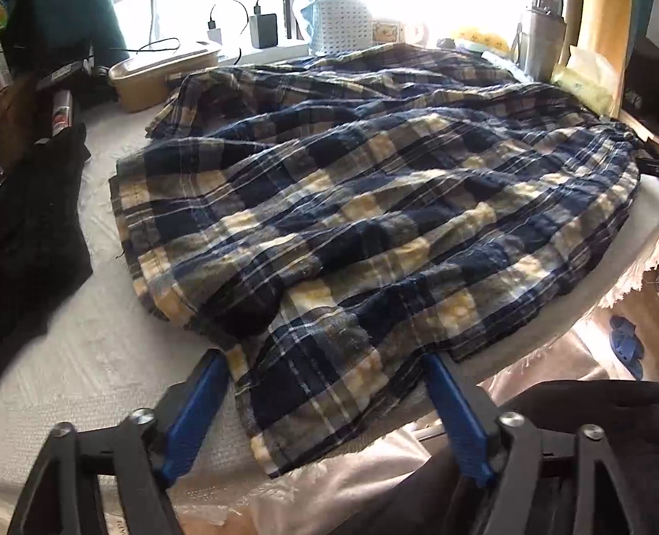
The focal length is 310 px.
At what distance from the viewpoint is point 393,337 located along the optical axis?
103mm

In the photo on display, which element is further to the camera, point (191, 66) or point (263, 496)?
point (191, 66)

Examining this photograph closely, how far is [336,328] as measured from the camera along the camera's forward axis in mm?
97

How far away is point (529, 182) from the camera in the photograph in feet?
0.495

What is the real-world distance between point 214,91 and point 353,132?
158 mm

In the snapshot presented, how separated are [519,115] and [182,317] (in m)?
0.329

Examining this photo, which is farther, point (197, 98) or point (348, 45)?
point (348, 45)

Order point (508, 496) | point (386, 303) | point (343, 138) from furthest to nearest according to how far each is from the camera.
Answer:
point (343, 138)
point (386, 303)
point (508, 496)

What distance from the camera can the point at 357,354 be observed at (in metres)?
0.097

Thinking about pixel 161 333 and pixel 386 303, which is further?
pixel 161 333

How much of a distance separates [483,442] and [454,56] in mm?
434

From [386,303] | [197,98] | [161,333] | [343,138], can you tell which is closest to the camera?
[386,303]

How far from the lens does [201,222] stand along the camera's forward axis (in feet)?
0.436

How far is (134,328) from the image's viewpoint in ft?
0.418

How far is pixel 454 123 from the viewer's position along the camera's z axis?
0.175 metres

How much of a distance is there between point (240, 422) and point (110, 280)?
11.8 cm

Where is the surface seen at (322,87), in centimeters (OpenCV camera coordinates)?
(-0.6, -15.9, 24.0)

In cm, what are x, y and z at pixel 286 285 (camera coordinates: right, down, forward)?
(-1.5, 0.6, 10.9)

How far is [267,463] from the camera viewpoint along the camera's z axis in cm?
8.6

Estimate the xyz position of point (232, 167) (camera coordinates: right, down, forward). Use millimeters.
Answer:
(-53, -55, 156)

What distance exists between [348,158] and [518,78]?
47.7cm

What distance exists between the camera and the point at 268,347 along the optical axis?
101 millimetres

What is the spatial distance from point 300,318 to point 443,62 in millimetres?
392
